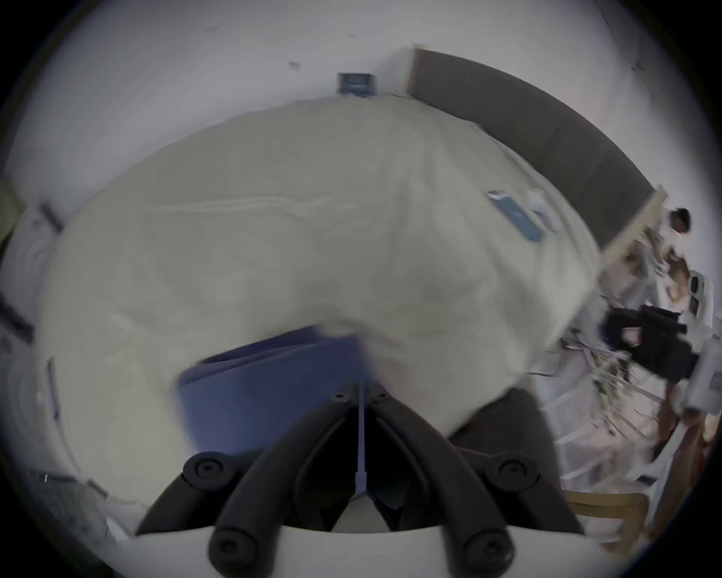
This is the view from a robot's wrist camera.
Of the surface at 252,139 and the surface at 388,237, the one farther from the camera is the surface at 252,139.
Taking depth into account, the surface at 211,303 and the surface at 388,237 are two hundred seventy-four millimetres apart.
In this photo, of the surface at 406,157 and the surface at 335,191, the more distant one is the surface at 406,157.
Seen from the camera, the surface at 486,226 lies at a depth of three hundred fifteen millimetres.
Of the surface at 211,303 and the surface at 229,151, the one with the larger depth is the surface at 229,151.
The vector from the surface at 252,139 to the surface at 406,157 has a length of four hundred thirty-four millimetres.
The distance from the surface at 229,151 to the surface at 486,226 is six hundred forty-eight millimetres.
